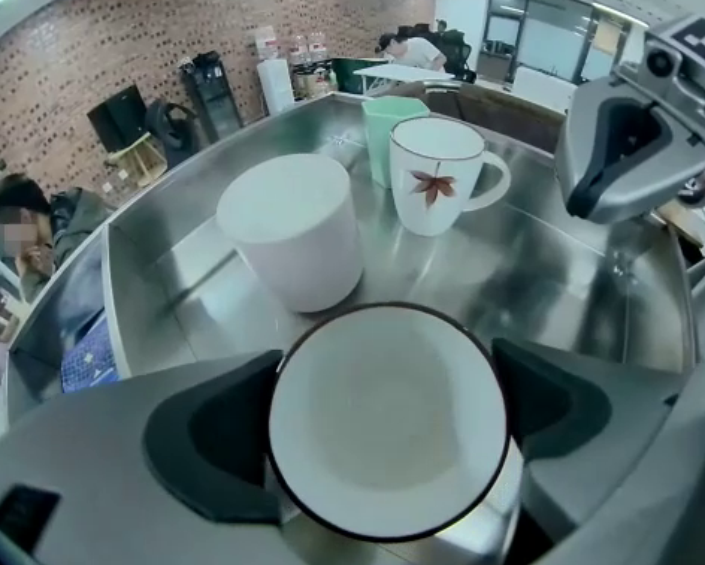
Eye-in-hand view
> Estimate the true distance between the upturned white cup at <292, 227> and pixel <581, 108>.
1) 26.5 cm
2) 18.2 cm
2)
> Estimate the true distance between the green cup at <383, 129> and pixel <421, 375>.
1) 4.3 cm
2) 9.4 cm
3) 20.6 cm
3)
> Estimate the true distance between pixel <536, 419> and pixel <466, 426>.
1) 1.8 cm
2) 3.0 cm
2)
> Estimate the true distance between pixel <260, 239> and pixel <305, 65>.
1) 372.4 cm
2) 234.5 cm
1)
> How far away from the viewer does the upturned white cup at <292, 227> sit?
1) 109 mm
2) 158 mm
1)
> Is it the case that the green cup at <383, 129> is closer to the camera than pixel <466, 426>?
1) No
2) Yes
1)
